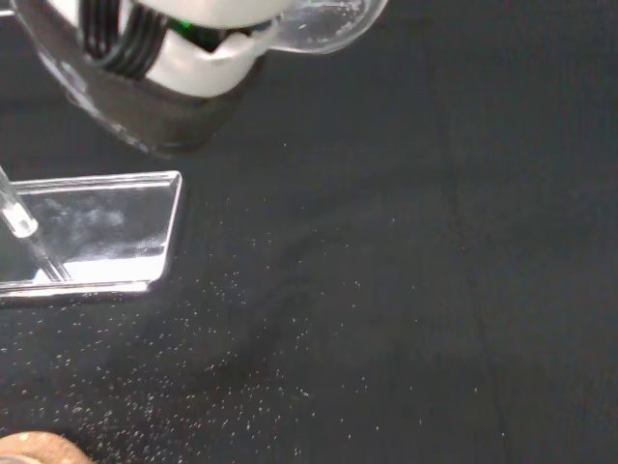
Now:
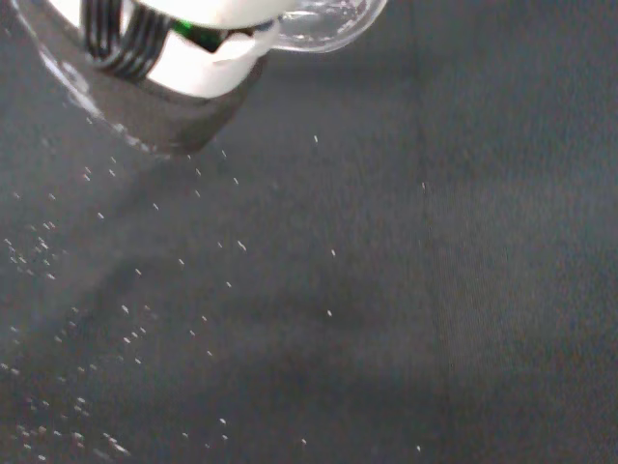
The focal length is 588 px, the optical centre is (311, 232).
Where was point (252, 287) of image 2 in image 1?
[368, 308]
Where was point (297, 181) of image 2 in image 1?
[387, 245]
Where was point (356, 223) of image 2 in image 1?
[427, 270]
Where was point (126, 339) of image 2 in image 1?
[295, 338]
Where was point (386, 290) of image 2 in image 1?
[450, 308]
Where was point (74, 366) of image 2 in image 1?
[266, 354]
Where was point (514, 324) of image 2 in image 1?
[527, 326]
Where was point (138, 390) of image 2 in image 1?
[308, 366]
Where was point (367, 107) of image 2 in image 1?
[425, 200]
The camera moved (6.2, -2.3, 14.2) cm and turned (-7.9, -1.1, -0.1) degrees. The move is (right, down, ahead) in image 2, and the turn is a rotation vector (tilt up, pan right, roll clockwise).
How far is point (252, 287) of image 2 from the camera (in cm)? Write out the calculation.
Match in image 1: (368, 308)
Lens distortion: small
Without the rotation = (368, 308) rotated by (7.9, 1.1, 0.1) degrees = (379, 227)
Parallax in x = 379 - 252 = 127 px
Pixels from centre = 379 - 311 = 68 px
Depth = (focal length · move right - pixels from centre · move ahead) / parallax = (588 · 6.2 - 68 · 14.2) / 127 = (3645.6 - 965.6) / 127 = 2680 / 127 = 21.1 cm
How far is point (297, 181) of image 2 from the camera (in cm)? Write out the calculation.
Match in image 1: (387, 245)
Lens distortion: small
Without the rotation = (387, 245) rotated by (7.9, 1.1, 0.1) degrees = (399, 164)
Parallax in x = 399 - 297 = 102 px
Pixels from centre = 399 - 311 = 88 px
Depth = (focal length · move right - pixels from centre · move ahead) / parallax = (588 · 6.2 - 88 · 14.2) / 102 = (3645.6 - 1249.6) / 102 = 2396 / 102 = 23.5 cm
